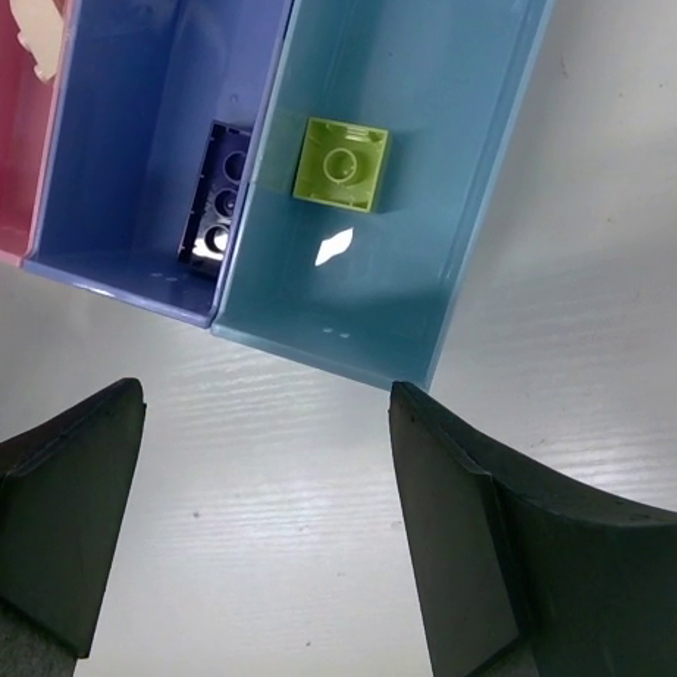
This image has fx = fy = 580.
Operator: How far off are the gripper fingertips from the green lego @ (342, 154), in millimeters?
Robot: 117
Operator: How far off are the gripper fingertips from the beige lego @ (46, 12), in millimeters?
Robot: 191
